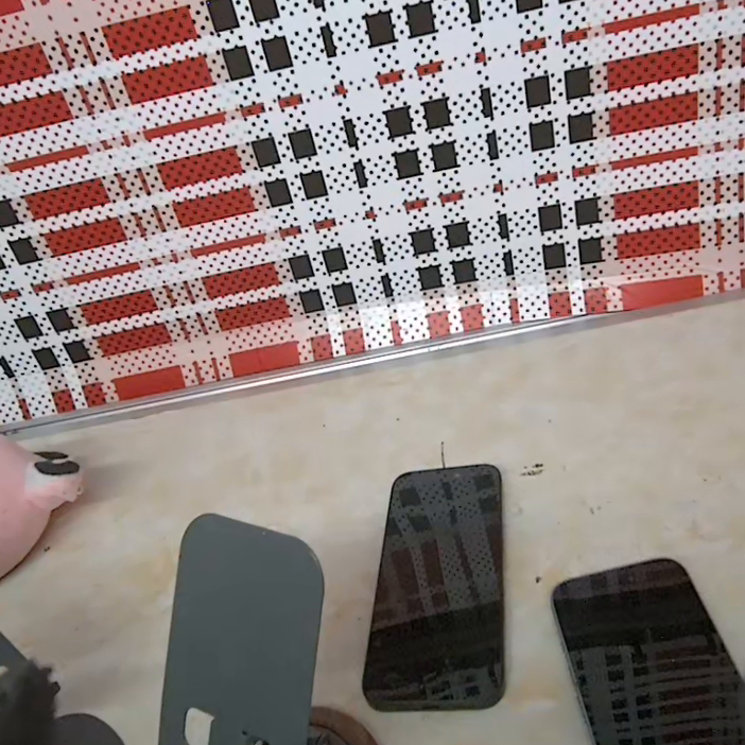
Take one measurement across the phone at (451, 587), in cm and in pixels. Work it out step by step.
Actual span ≈ 6.9 cm
Endpoints: (376, 589), (501, 586)
Apparent span = √((501 - 376)² + (589 - 586)²) = 125 px
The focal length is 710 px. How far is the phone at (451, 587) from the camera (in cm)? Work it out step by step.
Depth = focal length × actual span / apparent span = 710 × 6.9 / 125 = 39.2 cm
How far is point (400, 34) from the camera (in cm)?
52.7
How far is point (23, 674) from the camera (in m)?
0.09
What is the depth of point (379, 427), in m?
0.53
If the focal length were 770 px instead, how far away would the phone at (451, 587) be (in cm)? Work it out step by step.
Depth = focal length × actual span / apparent span = 770 × 6.9 / 125 = 42.5 cm
